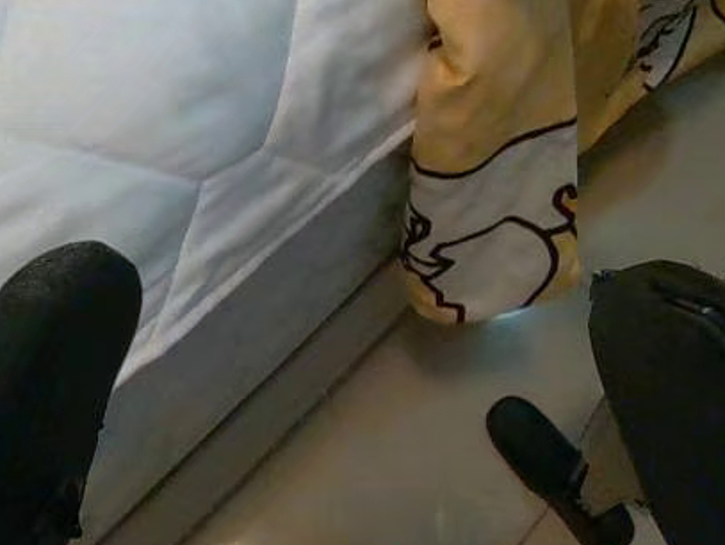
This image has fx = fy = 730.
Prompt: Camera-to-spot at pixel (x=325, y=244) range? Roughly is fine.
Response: about 43 centimetres

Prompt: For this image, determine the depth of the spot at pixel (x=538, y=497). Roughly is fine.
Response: about 81 centimetres

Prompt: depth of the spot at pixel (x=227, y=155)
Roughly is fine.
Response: about 31 centimetres

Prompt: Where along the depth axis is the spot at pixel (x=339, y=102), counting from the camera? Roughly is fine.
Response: about 35 centimetres

